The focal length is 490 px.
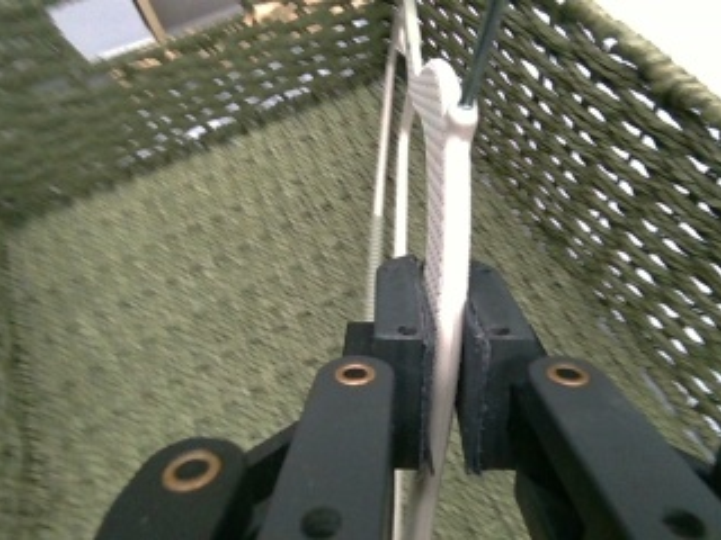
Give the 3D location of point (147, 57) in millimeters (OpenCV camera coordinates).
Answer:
(-106, -107, 249)

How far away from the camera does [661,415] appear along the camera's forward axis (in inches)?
7.67

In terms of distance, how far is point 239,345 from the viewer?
9.13 inches

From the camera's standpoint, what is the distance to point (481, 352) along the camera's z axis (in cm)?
7.9

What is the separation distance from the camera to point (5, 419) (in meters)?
0.210

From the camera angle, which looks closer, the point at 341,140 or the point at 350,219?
the point at 350,219

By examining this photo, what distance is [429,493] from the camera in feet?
0.286

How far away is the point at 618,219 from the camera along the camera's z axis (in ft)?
0.597

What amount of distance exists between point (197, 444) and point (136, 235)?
0.771 ft

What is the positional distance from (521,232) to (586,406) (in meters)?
0.192

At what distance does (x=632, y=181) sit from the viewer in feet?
0.545

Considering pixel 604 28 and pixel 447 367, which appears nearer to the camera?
pixel 447 367

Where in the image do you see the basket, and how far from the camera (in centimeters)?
(638,203), 16.8 centimeters

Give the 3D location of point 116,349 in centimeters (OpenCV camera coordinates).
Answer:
(-11.6, 3.8, 23.8)

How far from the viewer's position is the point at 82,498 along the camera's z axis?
206 millimetres

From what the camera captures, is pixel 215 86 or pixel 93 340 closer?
pixel 93 340

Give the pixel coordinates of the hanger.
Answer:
(444, 203)

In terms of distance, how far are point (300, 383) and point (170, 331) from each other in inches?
2.80

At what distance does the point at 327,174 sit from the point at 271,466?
0.225m
